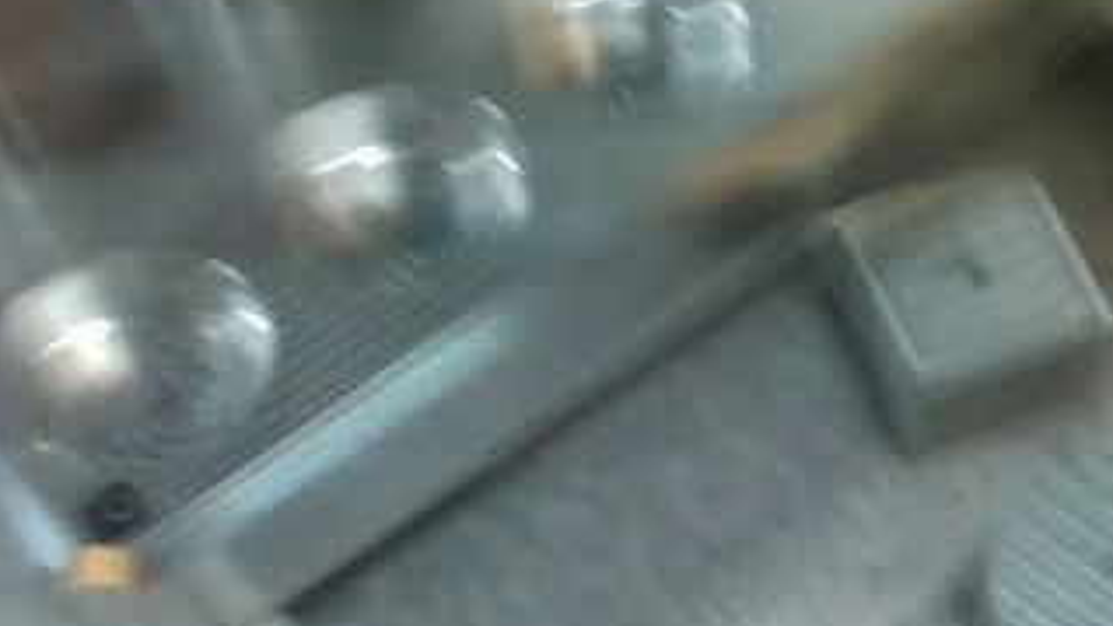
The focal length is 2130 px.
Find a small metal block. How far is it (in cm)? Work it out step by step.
Position in the image: (967, 295)
Edge pixels: (923, 188), (1018, 409)
Size in pixels = sqrt((1018 - 923)^2 + (409 - 188)^2) = 241 px
Real size ≈ 4.4 cm
Distance = focal length * real size / size in pixels = 2130 * 4.4 / 241 = 38.9 cm
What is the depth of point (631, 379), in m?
0.41
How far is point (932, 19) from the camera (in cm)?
37.7
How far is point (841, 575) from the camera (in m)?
0.39
